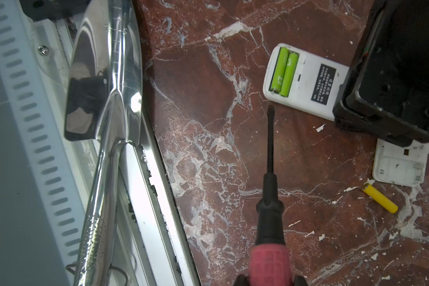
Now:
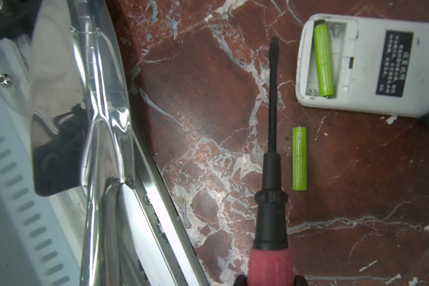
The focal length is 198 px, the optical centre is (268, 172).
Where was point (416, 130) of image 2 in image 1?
[334, 139]
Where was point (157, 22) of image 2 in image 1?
[170, 33]
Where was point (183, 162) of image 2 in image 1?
[175, 134]
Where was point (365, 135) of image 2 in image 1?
[302, 136]
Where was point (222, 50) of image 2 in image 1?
[214, 62]
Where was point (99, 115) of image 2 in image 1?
[116, 89]
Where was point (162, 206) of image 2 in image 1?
[155, 165]
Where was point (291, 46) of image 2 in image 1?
[262, 70]
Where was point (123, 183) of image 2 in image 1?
[127, 142]
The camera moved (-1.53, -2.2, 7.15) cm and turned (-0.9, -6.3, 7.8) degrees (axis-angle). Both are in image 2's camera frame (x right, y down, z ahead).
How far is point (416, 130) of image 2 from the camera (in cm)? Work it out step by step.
In image 1: (334, 139)
Lens distortion: small
With the camera's turn undone = (334, 139) rotated by (0.9, 6.3, -7.8) degrees = (354, 124)
Shift in x = 354 − 416 = -62 px
Pixels from centre = 354 − 268 = 86 px
Depth = (focal length × move right − pixels from centre × move ahead) / shift = (198 × (-1.53) − 86 × 7.15) / (-62) = (-302.94 − 614.9) / (-62) = -917.84 / (-62) = 14.8 cm
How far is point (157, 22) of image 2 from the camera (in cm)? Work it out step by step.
In image 1: (170, 33)
Lens distortion: small, but non-square pixels can throw off triangulation
Depth by eye ≈ 15.4 cm
